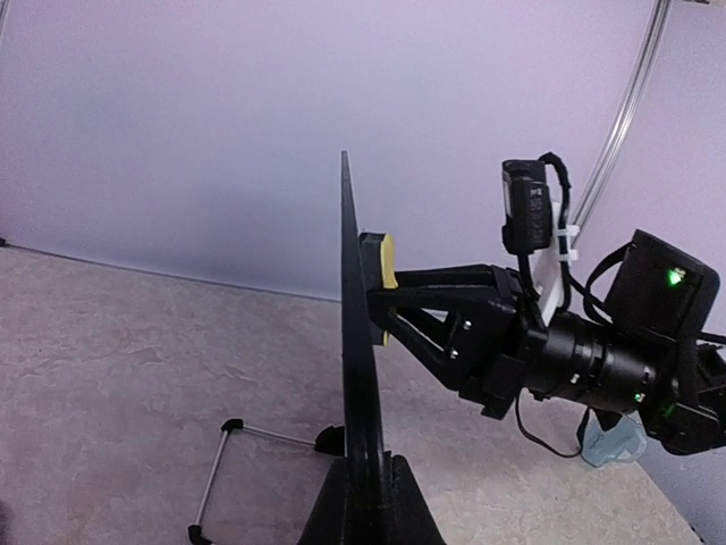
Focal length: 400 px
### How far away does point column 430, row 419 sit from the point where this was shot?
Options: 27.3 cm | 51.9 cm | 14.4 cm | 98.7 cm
51.9 cm

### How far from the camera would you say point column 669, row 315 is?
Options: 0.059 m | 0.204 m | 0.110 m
0.204 m

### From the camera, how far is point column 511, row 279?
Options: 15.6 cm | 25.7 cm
25.7 cm

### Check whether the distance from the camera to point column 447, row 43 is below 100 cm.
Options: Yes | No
Yes

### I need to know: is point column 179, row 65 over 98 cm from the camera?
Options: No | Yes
No

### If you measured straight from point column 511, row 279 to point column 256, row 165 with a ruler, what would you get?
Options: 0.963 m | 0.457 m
0.457 m

